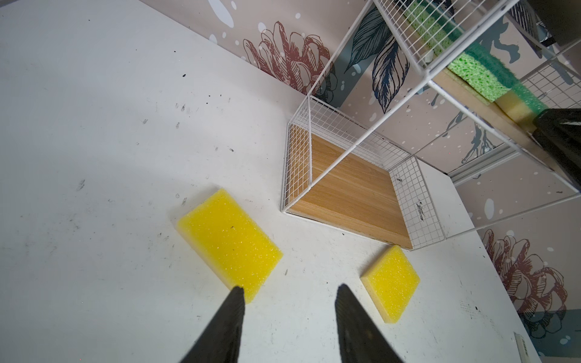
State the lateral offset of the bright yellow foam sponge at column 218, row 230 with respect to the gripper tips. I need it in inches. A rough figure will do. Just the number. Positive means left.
3
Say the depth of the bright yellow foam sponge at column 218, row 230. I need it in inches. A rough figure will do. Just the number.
9
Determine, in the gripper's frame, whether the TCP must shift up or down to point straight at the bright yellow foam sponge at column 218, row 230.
down
